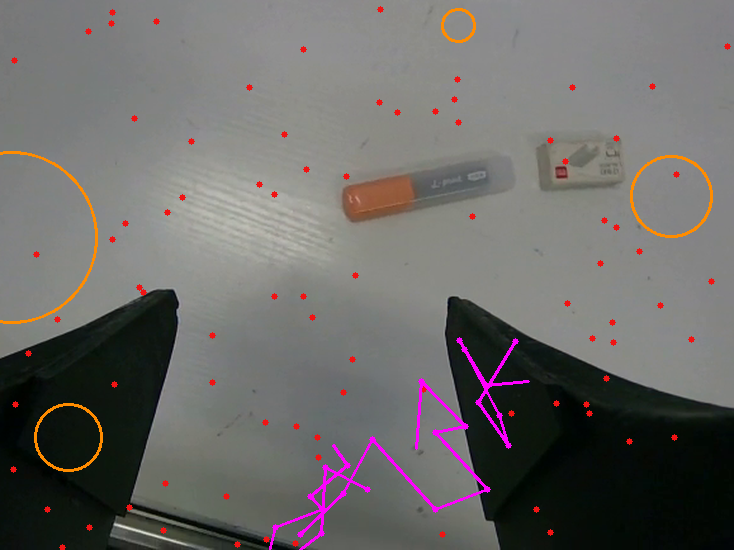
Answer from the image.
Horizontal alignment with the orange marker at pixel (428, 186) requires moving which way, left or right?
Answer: Right.
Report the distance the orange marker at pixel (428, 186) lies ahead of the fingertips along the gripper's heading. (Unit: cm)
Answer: 16.0 centimeters.
